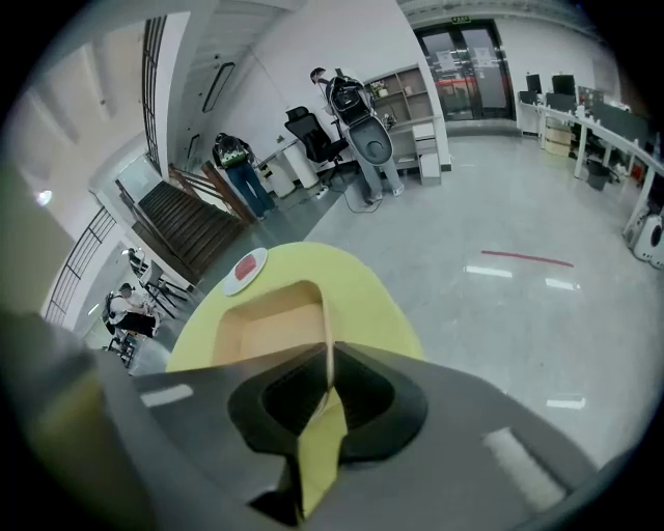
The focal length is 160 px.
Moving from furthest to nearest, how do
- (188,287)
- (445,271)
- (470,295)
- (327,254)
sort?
1. (188,287)
2. (445,271)
3. (470,295)
4. (327,254)

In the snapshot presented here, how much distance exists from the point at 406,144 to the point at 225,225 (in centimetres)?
305.2

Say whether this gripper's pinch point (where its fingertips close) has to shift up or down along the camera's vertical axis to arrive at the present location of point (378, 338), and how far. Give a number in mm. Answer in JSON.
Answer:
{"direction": "down", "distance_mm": 23}

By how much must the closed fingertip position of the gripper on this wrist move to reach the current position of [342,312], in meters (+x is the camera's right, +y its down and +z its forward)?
(0.020, 0.005, 0.080)

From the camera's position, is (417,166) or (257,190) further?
(257,190)

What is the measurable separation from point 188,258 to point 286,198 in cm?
200.2

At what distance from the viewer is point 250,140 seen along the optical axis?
7.695ft

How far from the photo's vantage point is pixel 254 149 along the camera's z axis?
2503 millimetres

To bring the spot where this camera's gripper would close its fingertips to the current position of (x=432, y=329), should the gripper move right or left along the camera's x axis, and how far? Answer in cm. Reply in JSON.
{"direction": "right", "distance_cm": 53.6}

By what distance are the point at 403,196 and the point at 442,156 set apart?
754 mm

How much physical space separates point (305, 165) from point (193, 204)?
8.935 feet

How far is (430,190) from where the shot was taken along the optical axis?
1.431 metres

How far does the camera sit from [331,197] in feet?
5.306

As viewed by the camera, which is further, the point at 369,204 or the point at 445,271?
the point at 369,204

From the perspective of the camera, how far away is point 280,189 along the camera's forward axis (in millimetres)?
2593

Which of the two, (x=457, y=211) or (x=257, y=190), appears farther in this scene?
(x=257, y=190)

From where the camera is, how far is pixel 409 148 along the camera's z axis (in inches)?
57.95

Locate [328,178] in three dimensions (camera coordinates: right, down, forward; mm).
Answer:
(-58, -1238, 2064)

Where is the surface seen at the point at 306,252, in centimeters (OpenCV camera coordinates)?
(-5.2, -2.6, 31.0)

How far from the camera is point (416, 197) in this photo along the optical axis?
1.445 meters

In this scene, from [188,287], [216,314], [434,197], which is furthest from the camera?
[188,287]

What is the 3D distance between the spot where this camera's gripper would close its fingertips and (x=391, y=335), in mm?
80

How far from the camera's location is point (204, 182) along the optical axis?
2276mm

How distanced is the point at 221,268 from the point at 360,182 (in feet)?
6.854

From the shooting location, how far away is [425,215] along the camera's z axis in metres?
1.238

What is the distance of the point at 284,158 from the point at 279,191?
624mm

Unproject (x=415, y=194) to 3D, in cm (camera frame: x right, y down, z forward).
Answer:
(89.9, -76.9, 149.0)
